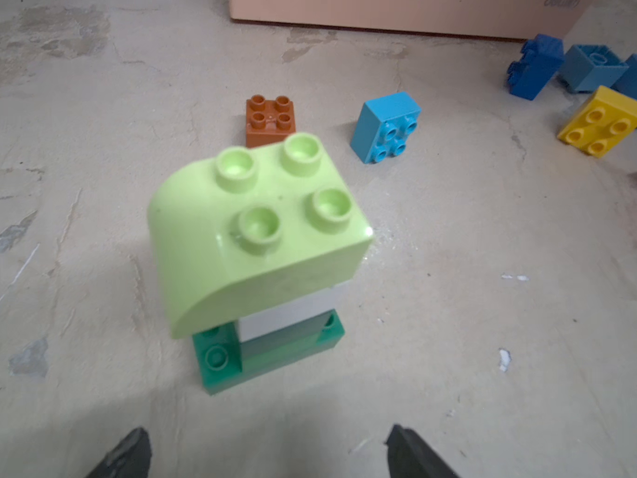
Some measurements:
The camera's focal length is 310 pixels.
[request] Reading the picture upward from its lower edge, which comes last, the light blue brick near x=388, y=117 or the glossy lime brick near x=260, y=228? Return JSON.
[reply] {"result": "the light blue brick"}
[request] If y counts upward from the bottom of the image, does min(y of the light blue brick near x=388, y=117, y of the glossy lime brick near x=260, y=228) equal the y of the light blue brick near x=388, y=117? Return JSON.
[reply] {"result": "no"}
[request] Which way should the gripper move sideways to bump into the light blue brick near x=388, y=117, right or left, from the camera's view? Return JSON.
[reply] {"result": "right"}
